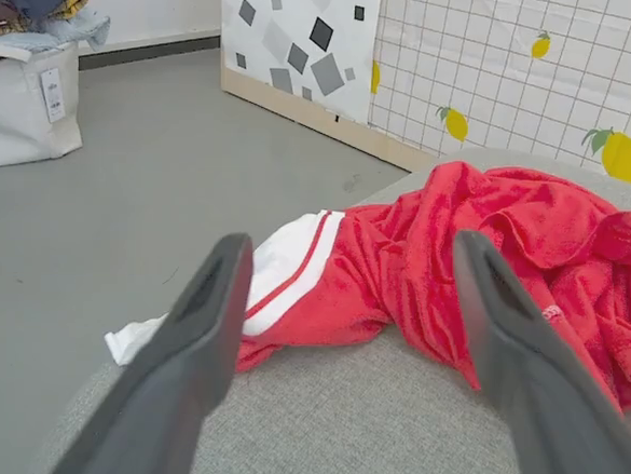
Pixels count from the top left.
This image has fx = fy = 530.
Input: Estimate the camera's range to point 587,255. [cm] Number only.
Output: 28.3
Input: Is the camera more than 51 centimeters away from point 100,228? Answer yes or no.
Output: yes
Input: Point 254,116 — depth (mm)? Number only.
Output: 1541
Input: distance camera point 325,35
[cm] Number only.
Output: 128.5
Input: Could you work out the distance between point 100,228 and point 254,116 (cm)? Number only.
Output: 63.9
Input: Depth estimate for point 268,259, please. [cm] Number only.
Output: 31.4
